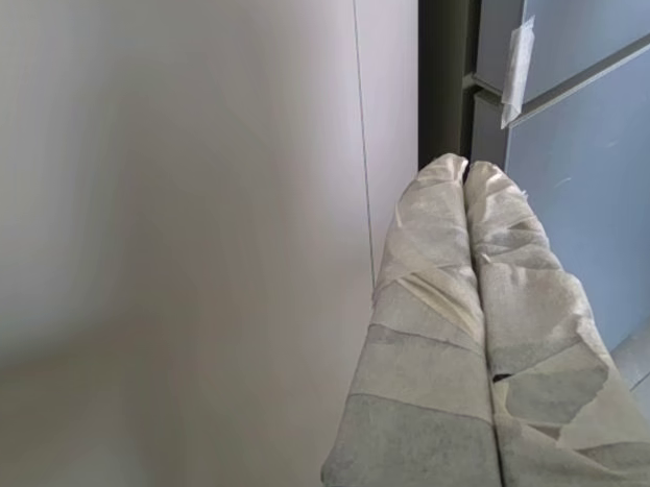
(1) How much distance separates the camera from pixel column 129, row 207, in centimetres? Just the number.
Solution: 52.1
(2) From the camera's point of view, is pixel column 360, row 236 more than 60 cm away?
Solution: Yes.
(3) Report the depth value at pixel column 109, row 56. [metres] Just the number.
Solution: 0.439
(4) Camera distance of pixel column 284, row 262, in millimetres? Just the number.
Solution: 669
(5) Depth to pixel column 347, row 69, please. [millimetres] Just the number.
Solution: 565
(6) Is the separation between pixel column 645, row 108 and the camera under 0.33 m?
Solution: No.
